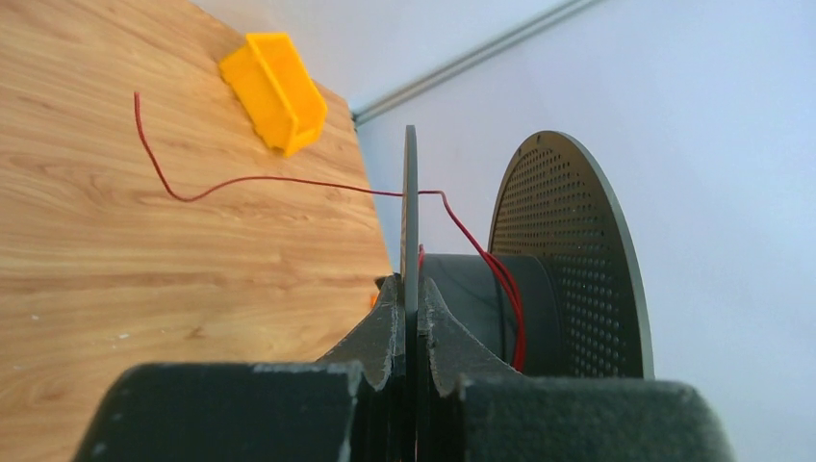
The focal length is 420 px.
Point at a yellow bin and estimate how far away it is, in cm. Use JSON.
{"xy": [265, 72], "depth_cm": 61.5}
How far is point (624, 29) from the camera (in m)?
0.845
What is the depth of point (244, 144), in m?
0.633
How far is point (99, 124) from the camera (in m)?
0.437
